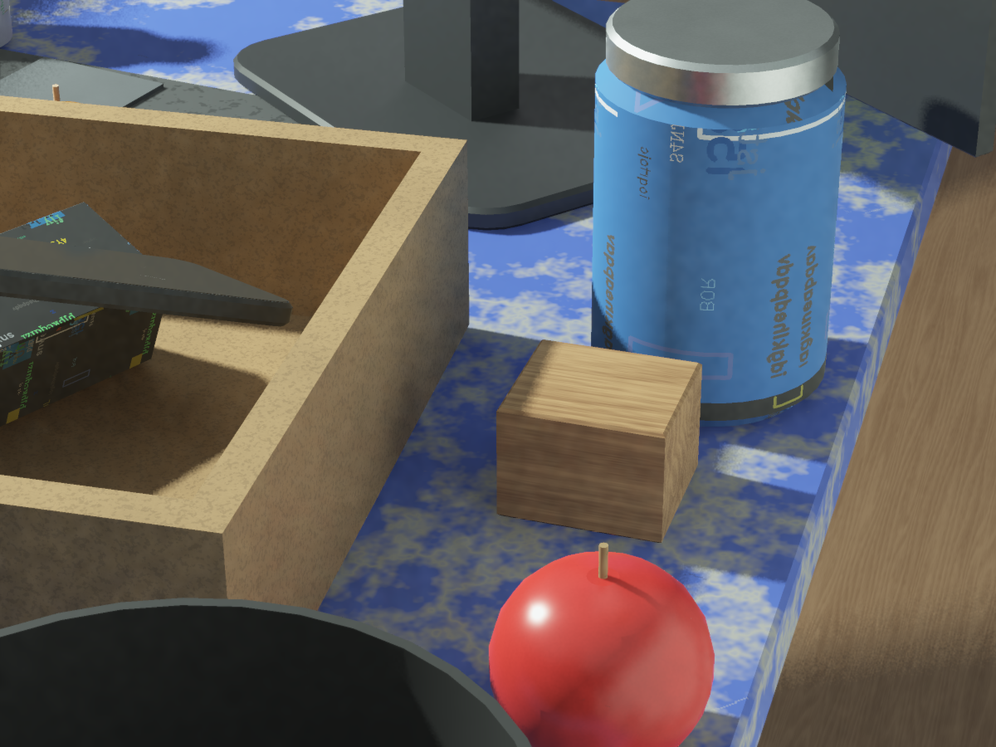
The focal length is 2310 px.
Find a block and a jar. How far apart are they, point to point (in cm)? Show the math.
Block: at (598, 440), depth ≈ 72.8 cm
Jar: at (719, 195), depth ≈ 75.3 cm
Offset in the image plane ≈ 8.9 cm
Depth offset = 75.3 − 72.8 = 2.5 cm
Straight-line distance = √(offset in the image plane² + depth offset²) = √(8.9² + 2.5²) = 9.2 cm
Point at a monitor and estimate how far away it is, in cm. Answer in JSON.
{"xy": [554, 85], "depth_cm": 104.3}
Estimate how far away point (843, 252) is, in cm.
91.9
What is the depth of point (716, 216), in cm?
75.7
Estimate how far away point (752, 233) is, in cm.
76.1
